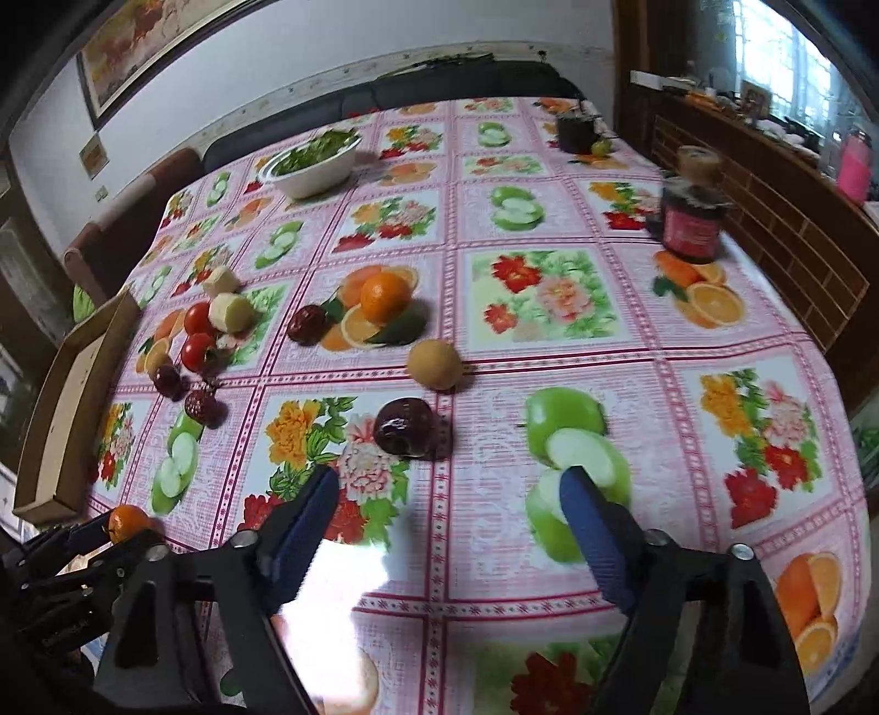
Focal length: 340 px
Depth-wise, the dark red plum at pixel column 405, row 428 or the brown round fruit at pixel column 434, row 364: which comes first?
the dark red plum

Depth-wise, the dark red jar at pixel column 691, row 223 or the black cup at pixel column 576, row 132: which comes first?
the dark red jar

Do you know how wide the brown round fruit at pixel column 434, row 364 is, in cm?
2.7 centimeters

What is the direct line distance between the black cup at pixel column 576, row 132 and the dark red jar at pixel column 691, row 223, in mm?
261 millimeters

